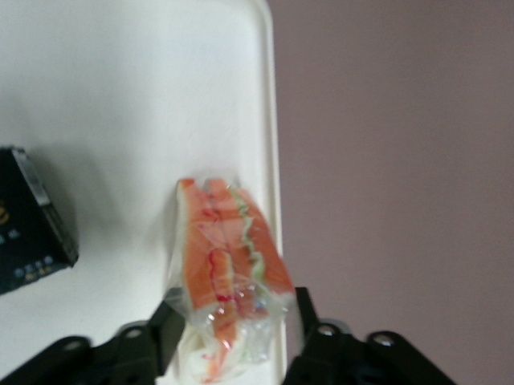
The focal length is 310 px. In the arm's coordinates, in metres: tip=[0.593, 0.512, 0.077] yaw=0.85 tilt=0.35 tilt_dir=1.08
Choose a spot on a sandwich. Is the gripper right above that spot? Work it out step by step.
Sandwich: at (229, 273)
Spot straight below the gripper: (241, 299)
Gap right in the picture ~ -0.010 m
Gap up in the picture ~ 0.019 m
Picture right, in the arm's axes = (cos(yaw), sin(yaw)) = (cos(0.85), sin(0.85)) = (0.660, 0.751)
Picture up, in the arm's axes = (-sin(yaw), cos(yaw)) = (-0.751, 0.660)
Move = gap right * picture right + gap up * picture up = -0.010 * (0.660, 0.751) + 0.019 * (-0.751, 0.660) = (-0.021, 0.005) m
Target = tip + move = (0.593, 0.512) + (-0.021, 0.005) = (0.572, 0.517) m
Length of the move = sqrt((-0.021)**2 + 0.005**2) = 0.022 m
Lined up (within 0.02 m)? 0.022 >= 0.02, so no
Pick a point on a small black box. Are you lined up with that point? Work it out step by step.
Small black box: at (32, 220)
Spot straight below the gripper: (241, 299)
Gap right in the picture ~ -0.101 m
Gap up in the picture ~ 0.041 m
Picture right, in the arm's axes = (cos(yaw), sin(yaw)) = (cos(0.85), sin(0.85)) = (0.660, 0.751)
Picture up, in the arm's axes = (-sin(yaw), cos(yaw)) = (-0.751, 0.660)
Move = gap right * picture right + gap up * picture up = -0.101 * (0.660, 0.751) + 0.041 * (-0.751, 0.660) = (-0.097, -0.049) m
Target = tip + move = (0.593, 0.512) + (-0.097, -0.049) = (0.496, 0.463) m
Length of the move = sqrt((-0.097)**2 + (-0.049)**2) = 0.109 m
Lined up (within 0.02 m)? 0.109 >= 0.02, so no
